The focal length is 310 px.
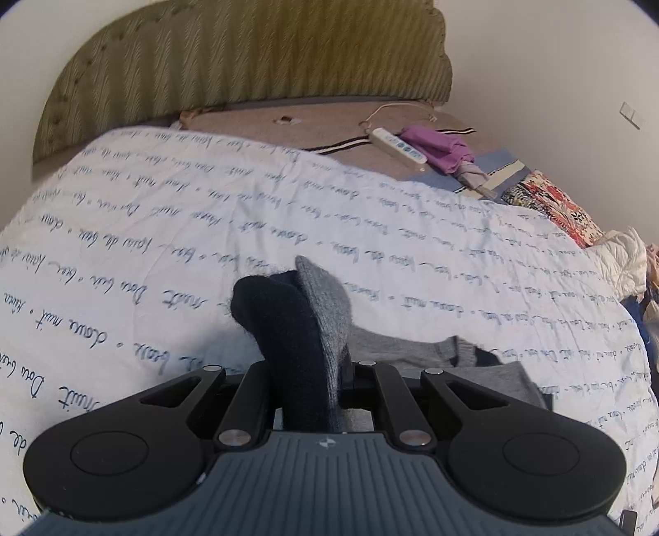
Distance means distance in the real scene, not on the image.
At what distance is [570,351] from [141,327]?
0.60m

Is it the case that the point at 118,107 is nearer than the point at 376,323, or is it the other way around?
the point at 376,323

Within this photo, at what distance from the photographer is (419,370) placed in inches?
11.79

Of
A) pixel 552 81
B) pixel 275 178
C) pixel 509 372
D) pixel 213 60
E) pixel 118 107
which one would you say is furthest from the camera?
pixel 552 81

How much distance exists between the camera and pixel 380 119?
3.268ft

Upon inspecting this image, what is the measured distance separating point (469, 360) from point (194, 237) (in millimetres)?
358

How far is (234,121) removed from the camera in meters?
0.73

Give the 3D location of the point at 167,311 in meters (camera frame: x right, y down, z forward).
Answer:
(-0.157, 0.034, 0.276)

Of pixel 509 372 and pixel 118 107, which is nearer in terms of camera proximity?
pixel 509 372

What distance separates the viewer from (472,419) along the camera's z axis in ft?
0.21

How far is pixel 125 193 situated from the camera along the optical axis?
0.36 meters

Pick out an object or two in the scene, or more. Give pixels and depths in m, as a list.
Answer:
- olive padded headboard (247, 58): 0.673 m
- white power strip (398, 144): 0.769 m
- white bedspread (206, 231): 0.359 m
- sweater (433, 355): 0.319 m

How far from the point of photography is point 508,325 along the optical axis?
38.9cm

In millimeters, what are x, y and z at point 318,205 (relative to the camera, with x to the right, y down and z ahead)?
(-11, -105, 447)

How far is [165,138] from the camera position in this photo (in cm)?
46.3

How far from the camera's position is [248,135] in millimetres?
688

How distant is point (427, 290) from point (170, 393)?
0.36 metres

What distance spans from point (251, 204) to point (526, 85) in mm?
1912
